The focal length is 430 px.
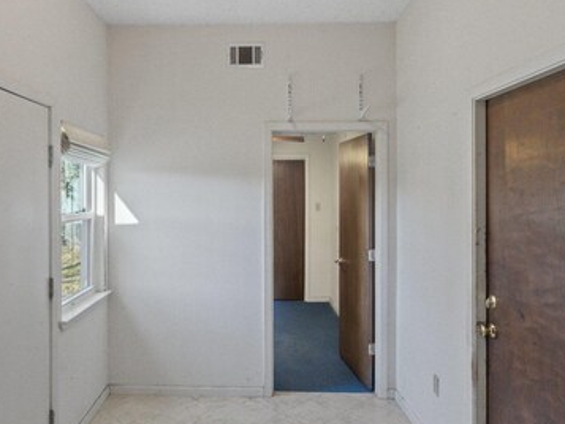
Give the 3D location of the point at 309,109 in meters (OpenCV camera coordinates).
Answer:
(0.18, -0.74, 3.14)

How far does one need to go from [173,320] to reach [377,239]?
5.24 ft

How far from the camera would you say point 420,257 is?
2.75m

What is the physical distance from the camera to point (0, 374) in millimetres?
1762

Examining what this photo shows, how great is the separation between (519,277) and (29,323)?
2181 mm

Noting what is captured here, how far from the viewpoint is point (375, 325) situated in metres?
3.23

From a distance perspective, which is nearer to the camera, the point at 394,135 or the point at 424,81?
the point at 424,81

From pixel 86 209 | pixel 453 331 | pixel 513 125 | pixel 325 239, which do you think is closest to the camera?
pixel 513 125

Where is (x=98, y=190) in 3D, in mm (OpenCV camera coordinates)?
(-1338, -157, 3021)

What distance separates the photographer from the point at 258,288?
3.16m

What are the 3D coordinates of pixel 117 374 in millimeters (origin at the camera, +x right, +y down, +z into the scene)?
(-1222, 1189, 3112)

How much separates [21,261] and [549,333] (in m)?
2.18

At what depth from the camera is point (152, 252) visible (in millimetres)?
3114

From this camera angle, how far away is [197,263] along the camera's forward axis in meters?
3.13

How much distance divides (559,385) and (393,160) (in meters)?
1.85

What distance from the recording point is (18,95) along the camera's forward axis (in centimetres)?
186

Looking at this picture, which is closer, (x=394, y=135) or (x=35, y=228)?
(x=35, y=228)

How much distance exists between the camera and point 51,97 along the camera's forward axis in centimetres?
217

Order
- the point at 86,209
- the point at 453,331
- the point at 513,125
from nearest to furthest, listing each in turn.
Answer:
the point at 513,125, the point at 453,331, the point at 86,209

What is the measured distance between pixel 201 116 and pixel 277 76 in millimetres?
619

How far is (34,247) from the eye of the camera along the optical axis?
2021 mm

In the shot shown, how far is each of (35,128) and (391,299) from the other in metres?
2.52
